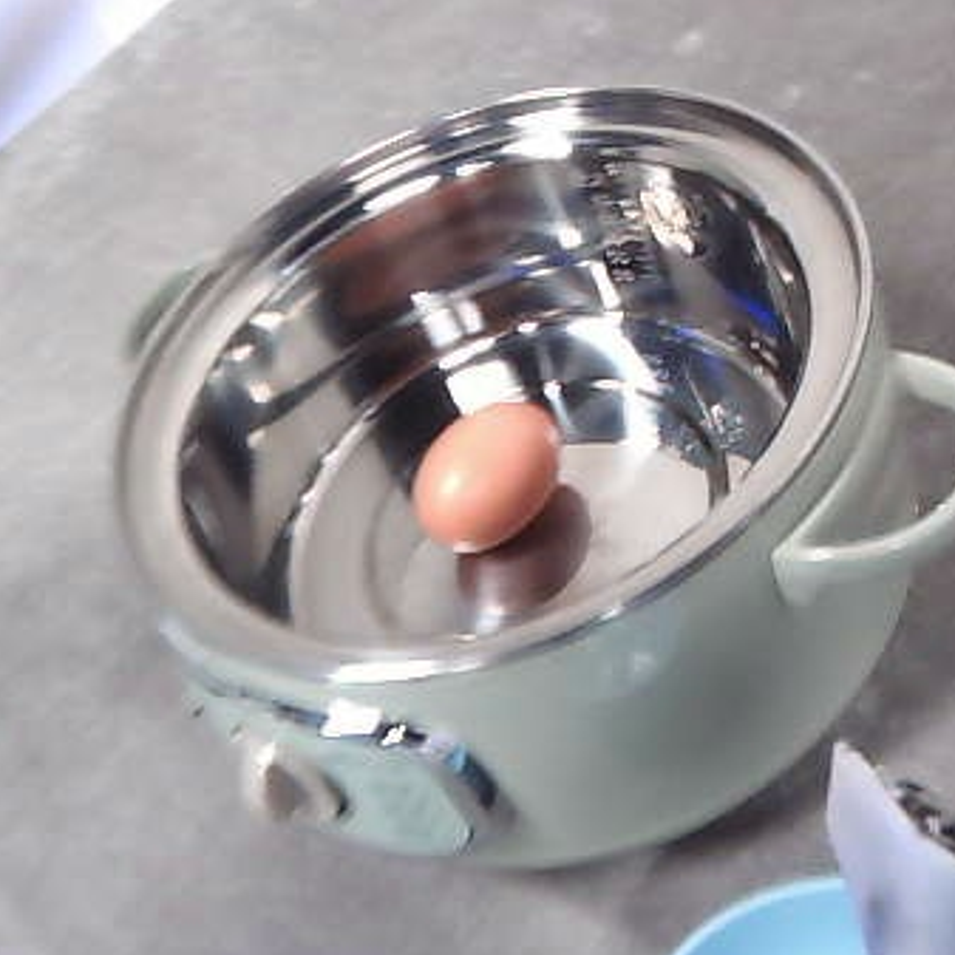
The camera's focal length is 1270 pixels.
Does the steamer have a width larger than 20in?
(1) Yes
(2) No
2
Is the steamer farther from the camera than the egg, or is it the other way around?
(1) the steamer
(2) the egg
2
